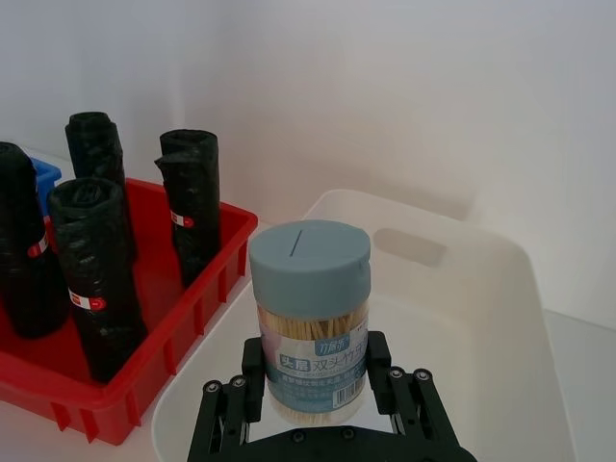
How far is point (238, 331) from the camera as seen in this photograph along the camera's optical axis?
0.247 meters

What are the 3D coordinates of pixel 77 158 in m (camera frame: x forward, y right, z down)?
(0.330, -0.201, -0.064)

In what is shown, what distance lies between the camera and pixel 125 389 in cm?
23.0

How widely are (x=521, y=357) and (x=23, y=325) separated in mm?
391

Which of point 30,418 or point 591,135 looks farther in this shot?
point 591,135

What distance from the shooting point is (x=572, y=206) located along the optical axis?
0.382m

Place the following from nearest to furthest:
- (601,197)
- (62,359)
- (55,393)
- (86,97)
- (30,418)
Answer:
(55,393) < (30,418) < (62,359) < (601,197) < (86,97)

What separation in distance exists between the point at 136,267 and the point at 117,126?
9.08 inches

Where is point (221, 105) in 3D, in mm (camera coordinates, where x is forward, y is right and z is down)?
(457, -102, -153)

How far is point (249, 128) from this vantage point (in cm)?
46.2

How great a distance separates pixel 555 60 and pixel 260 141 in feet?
1.015

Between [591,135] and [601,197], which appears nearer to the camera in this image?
[591,135]

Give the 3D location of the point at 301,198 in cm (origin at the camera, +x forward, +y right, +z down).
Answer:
(49.0, -0.6, -4.2)

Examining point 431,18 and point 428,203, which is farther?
point 428,203

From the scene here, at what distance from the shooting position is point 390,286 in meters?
0.413

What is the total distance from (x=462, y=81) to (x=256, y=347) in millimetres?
327

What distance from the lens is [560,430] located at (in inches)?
7.85

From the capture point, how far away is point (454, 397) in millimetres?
324

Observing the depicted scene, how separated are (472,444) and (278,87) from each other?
0.386 m

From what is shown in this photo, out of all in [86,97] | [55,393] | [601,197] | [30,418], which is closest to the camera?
[55,393]

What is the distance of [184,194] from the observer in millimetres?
325

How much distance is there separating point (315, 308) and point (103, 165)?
11.43 inches

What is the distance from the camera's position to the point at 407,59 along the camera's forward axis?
364mm
